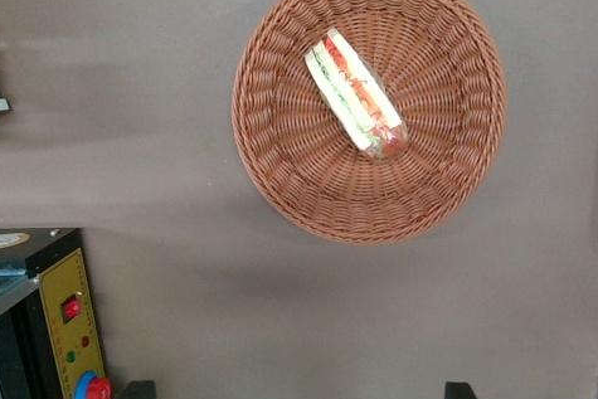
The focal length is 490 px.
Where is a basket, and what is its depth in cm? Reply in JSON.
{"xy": [300, 175], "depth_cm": 58.6}
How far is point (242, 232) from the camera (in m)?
0.623
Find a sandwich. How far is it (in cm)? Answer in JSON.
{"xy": [356, 93], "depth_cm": 47.3}
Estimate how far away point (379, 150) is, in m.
0.471
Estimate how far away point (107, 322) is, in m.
0.661
